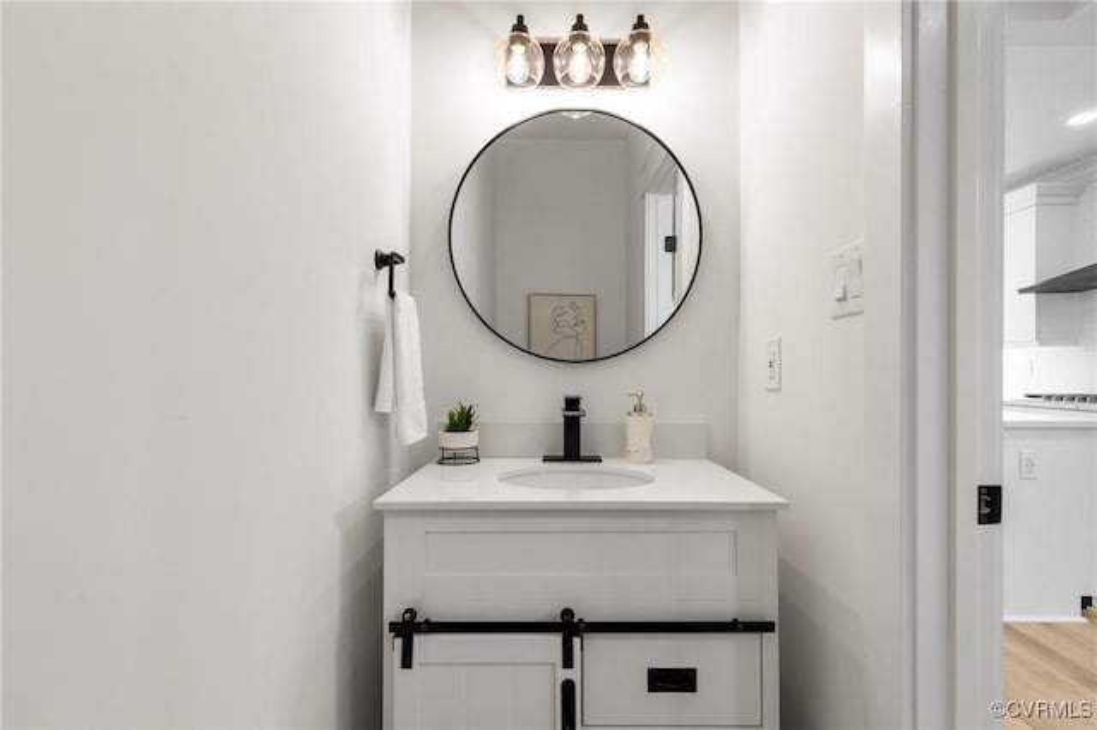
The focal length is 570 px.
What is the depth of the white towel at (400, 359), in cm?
135.4
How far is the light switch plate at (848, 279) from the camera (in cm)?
108.7
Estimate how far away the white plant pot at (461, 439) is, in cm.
157.5
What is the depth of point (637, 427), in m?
1.642
